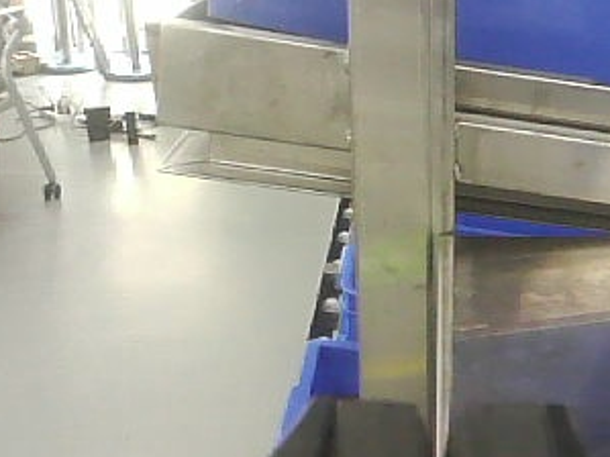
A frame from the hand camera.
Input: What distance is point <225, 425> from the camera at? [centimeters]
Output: It's roughly 181.9 cm from the lens.
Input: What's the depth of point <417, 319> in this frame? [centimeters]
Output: About 62.5 cm from the camera.
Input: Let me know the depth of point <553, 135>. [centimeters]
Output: Point <553, 135> sits about 60.6 cm away.
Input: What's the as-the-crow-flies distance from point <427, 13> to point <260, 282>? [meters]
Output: The distance is about 1.875 m.
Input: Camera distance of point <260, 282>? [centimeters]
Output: Its depth is about 242.3 cm.
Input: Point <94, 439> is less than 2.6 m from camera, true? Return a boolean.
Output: true
